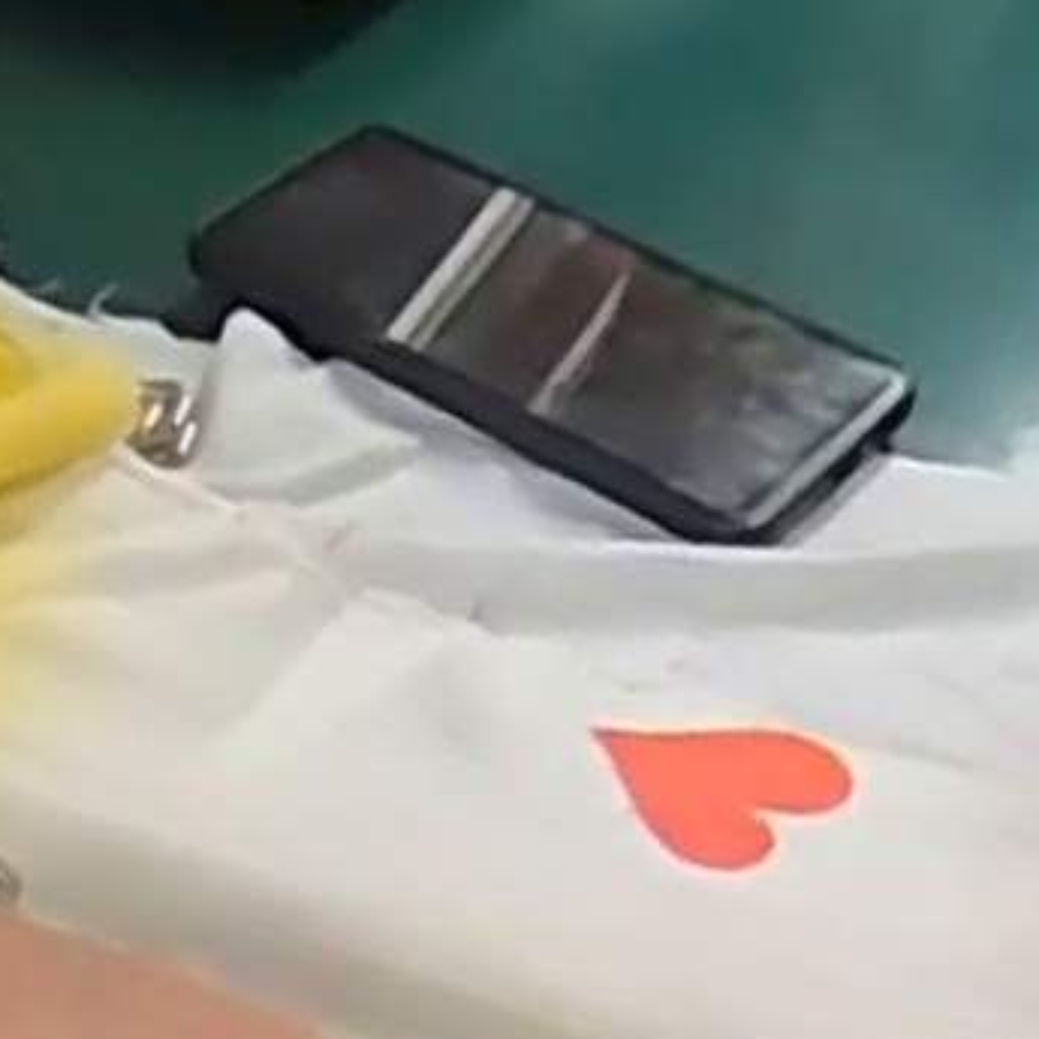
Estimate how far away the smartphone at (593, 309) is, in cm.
54.4
